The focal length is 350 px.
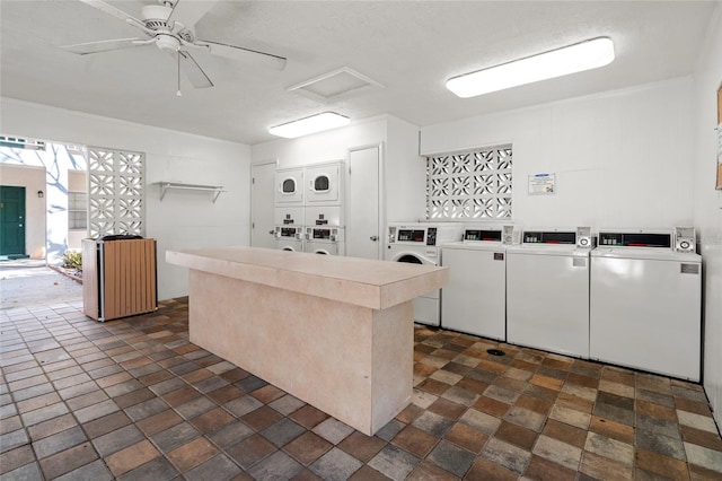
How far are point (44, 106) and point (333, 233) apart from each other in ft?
12.7

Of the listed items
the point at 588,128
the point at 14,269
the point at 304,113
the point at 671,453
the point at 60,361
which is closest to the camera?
the point at 671,453

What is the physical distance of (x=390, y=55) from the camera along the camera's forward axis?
297cm

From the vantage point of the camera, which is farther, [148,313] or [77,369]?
[148,313]

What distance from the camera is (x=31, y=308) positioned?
15.6 ft

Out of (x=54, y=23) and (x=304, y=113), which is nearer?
(x=54, y=23)

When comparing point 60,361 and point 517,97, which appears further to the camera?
point 517,97

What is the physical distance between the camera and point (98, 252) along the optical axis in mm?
4281

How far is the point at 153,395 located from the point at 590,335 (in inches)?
142

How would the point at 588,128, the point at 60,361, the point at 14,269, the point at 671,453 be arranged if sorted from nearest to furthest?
the point at 671,453
the point at 60,361
the point at 588,128
the point at 14,269

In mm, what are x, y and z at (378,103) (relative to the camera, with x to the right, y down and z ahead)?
(205, -1606, 4152)

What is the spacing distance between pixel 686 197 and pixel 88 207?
22.6ft

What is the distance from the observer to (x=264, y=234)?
634cm

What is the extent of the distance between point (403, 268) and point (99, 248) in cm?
391

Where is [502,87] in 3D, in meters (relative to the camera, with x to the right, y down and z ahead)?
(1.36, -1.47, 3.40)

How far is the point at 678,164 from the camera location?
3.36m

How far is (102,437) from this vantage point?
2.03m

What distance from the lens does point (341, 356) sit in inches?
86.9

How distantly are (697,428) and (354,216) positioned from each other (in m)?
3.79

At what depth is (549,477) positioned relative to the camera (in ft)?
5.71

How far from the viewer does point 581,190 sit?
12.7 feet

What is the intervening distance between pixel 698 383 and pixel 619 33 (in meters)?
2.73

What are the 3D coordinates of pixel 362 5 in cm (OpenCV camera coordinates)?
(1, -151, 228)
